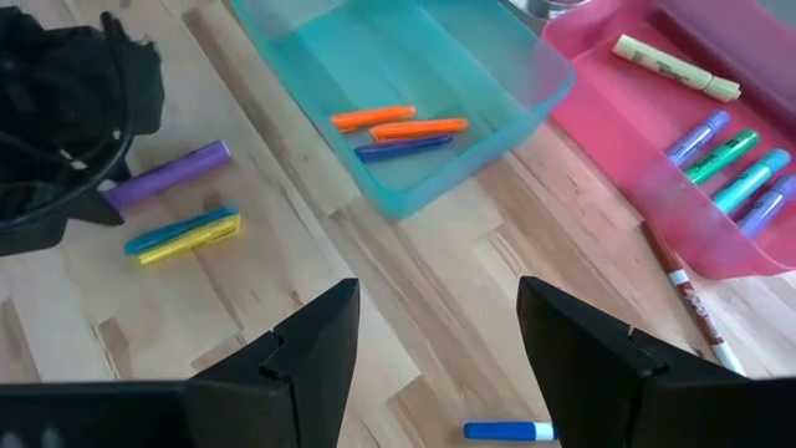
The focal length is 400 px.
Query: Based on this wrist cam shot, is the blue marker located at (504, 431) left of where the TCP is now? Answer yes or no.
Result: no
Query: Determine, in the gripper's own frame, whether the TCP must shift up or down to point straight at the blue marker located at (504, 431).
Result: down
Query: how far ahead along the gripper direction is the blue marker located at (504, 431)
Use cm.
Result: roughly 10.6 cm
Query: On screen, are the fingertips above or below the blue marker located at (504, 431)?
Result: above
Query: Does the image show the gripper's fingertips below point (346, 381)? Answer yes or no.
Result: no
